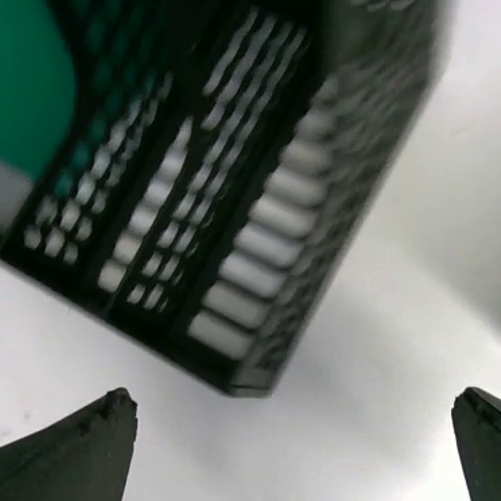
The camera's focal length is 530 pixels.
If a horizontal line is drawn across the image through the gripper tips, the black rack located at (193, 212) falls above it.
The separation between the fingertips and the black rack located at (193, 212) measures 227 mm.
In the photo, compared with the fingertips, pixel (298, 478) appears lower.
